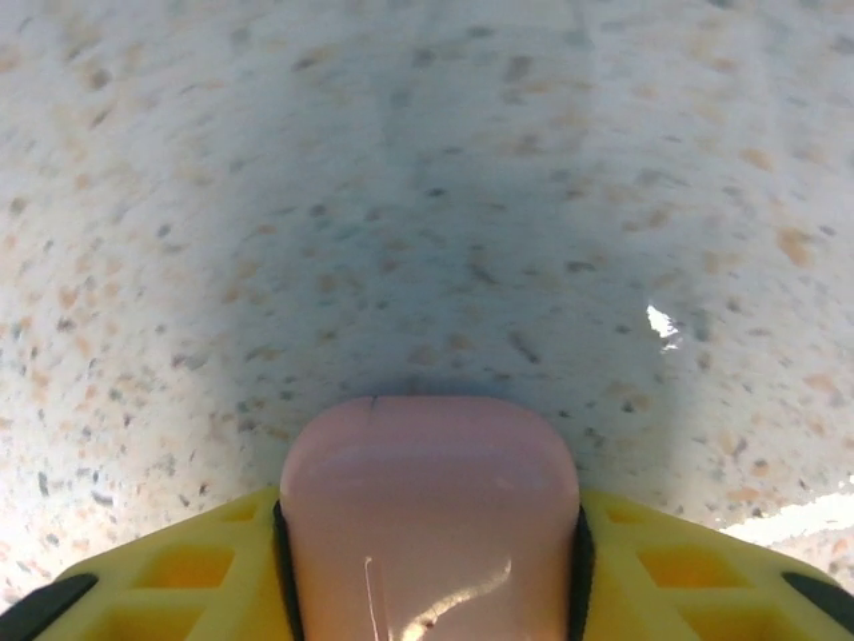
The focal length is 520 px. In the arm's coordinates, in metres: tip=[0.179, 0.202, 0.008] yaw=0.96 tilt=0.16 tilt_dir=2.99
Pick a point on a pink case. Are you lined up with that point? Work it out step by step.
Pink case: pixel (427, 520)
Where the gripper would land: (436, 520)
Offset right in the image ≈ -0.001 m
Offset up in the image ≈ 0.013 m
Image right, in the arm's axes = (cos(yaw), sin(yaw)) = (cos(0.96), sin(0.96)) = (0.574, 0.819)
Image up, in the arm's axes = (-sin(yaw), cos(yaw)) = (-0.819, 0.574)
Move = offset right × image right + offset up × image up = -0.001 × (0.574, 0.819) + 0.013 × (-0.819, 0.574) = (-0.011, 0.007) m
Target = tip + move = (0.179, 0.202) + (-0.011, 0.007) = (0.168, 0.209) m
Distance to move = √((-0.011)² + 0.007²) = 0.013 m
Lined up (within 0.02 m)? 0.013 < 0.02, so yes
